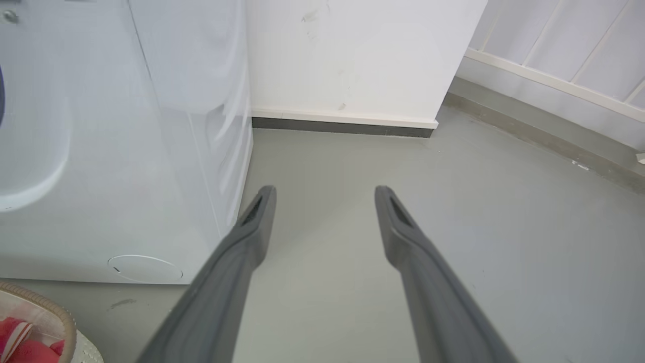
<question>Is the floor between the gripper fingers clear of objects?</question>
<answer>Yes, there's only bare floor between the fingers.</answer>
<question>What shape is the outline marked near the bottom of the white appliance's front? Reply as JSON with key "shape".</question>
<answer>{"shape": "oval"}</answer>
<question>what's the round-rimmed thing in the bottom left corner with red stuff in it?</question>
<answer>a basket</answer>
<question>Can you measure the surface at (x=493, y=118) to the dark baseboard near (x=342, y=125)? Answer in a sentence.</question>
<answer>Measured in 3D, the distance from the surface at (x=493, y=118) to the dark baseboard near (x=342, y=125) is 75.7 cm.</answer>
